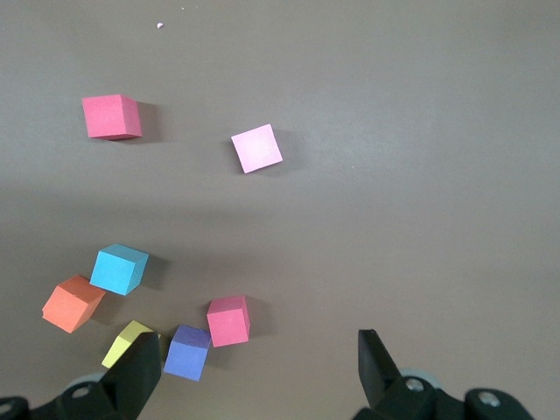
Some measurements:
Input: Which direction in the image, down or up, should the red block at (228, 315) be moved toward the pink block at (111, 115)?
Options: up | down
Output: up
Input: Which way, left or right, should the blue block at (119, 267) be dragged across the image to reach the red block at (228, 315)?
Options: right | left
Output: right
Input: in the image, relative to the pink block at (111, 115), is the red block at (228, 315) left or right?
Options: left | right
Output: right
